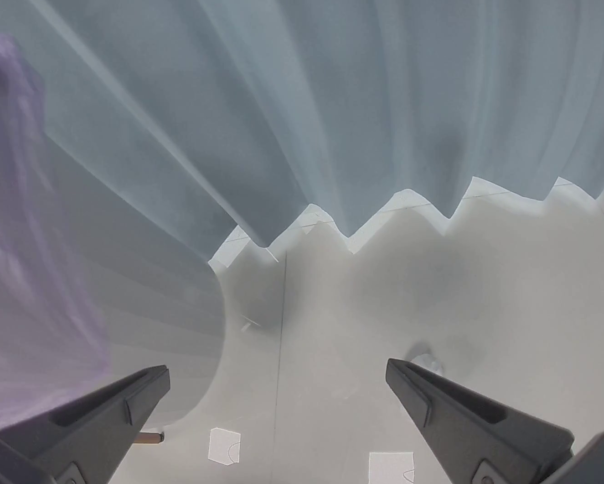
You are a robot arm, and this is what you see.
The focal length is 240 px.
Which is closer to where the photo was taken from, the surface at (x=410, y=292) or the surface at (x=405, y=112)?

surface at (x=405, y=112)

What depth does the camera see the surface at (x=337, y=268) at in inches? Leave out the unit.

19.5

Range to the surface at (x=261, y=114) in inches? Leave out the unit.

14.3

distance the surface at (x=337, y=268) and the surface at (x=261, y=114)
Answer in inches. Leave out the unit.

13.0

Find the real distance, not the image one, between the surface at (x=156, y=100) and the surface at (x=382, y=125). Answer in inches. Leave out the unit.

13.2

